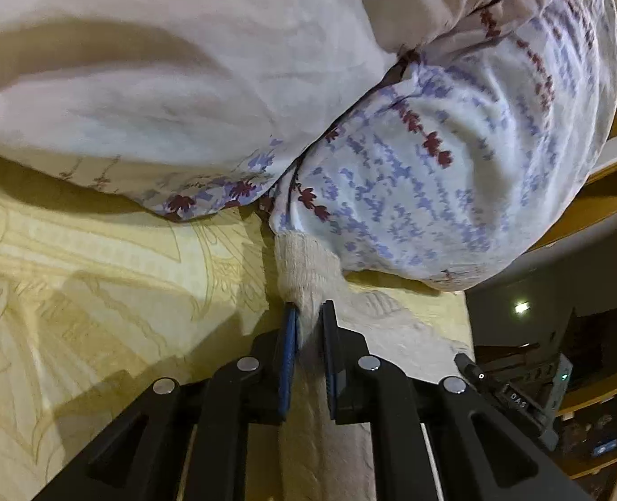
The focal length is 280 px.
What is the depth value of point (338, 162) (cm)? 12.9
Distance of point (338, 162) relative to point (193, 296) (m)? 0.092
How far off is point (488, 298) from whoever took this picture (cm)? 322.3
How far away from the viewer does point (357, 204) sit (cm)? 13.4
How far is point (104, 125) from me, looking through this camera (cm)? 5.2
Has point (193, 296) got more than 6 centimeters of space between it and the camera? Yes
